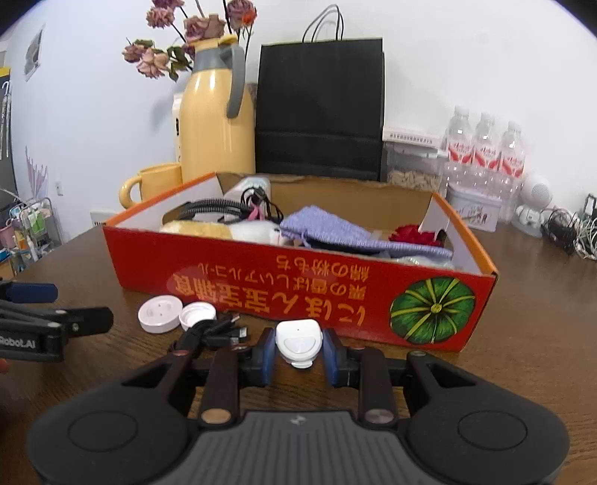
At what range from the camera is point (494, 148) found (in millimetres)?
424

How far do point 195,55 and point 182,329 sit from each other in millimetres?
464

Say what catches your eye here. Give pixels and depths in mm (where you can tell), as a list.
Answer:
- white cap (198, 316): 202 mm
- white round disc (159, 313): 204 mm
- black multi-plug cable (220, 330)
- red cardboard box (261, 272): 186 mm
- tin (474, 211): 419 mm

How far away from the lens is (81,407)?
46 millimetres

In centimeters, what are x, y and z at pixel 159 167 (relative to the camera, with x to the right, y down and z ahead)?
(-29.2, -21.4, 50.3)

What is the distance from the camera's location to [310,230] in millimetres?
234

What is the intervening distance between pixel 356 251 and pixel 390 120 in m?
0.461

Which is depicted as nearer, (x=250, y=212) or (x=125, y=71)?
(x=250, y=212)

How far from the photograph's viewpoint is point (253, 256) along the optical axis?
0.181 m

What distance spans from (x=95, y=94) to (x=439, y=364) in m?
1.305

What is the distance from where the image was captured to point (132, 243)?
0.207 metres

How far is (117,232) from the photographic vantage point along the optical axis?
0.677ft

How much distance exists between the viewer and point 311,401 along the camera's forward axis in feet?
0.500

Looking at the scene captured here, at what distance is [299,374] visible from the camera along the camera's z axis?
17.1 centimetres

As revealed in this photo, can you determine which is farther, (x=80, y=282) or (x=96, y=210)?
(x=96, y=210)

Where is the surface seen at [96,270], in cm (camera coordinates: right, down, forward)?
(-25.3, 0.1, 27.9)

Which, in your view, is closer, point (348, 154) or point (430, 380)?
point (430, 380)

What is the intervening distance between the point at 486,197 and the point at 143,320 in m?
0.533
